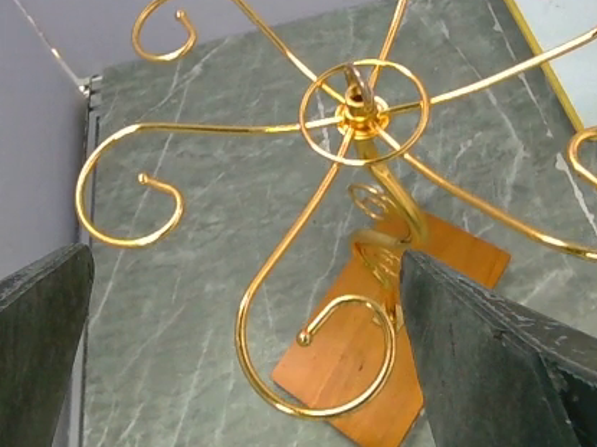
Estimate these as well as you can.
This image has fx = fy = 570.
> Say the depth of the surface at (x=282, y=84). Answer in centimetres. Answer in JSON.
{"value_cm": 67.6}
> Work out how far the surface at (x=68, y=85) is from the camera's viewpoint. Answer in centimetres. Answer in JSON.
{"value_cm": 71.8}
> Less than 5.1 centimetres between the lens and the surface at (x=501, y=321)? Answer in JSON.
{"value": false}
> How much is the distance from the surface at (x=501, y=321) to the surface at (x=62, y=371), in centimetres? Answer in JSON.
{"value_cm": 9.5}
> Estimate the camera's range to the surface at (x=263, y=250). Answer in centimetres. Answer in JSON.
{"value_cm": 58.2}
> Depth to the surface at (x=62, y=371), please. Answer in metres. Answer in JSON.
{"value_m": 0.128}
